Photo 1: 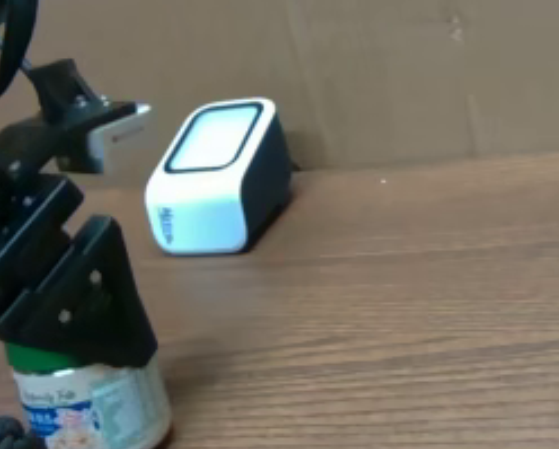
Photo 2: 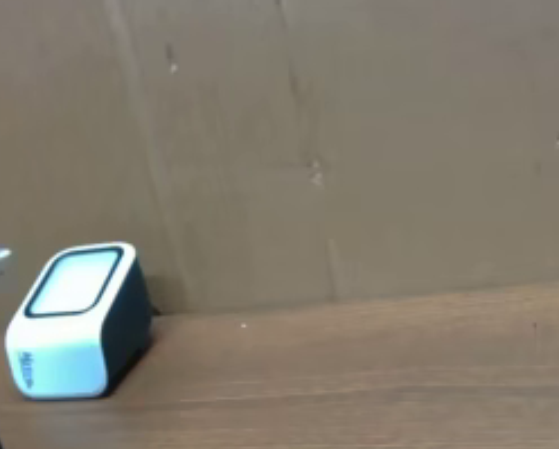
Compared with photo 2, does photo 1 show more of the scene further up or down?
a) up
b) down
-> b) down
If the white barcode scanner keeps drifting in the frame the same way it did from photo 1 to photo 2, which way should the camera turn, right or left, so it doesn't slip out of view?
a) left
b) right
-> a) left
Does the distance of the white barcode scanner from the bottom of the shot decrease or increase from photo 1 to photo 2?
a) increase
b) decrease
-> b) decrease
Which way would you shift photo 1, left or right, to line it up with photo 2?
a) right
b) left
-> b) left
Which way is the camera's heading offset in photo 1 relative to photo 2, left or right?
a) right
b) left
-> b) left
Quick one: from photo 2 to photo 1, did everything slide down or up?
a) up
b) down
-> a) up
